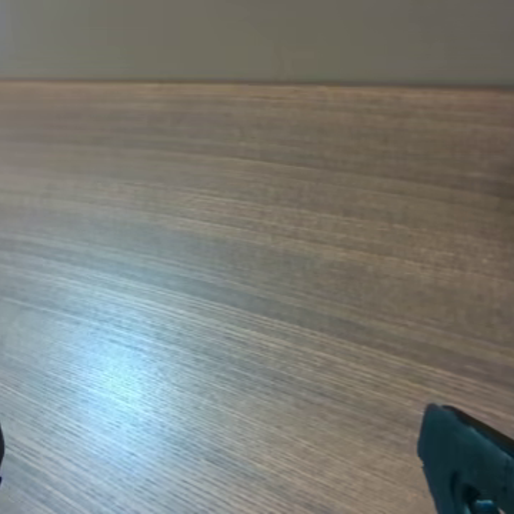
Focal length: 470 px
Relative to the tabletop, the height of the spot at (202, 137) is 0 inches.
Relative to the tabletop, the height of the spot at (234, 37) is 2 inches.
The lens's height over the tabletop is 11 inches.
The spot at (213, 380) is 0 inches above the tabletop.
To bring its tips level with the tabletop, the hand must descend 8 inches.
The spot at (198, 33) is 2 inches above the tabletop.
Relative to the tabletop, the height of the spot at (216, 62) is 1 inch.
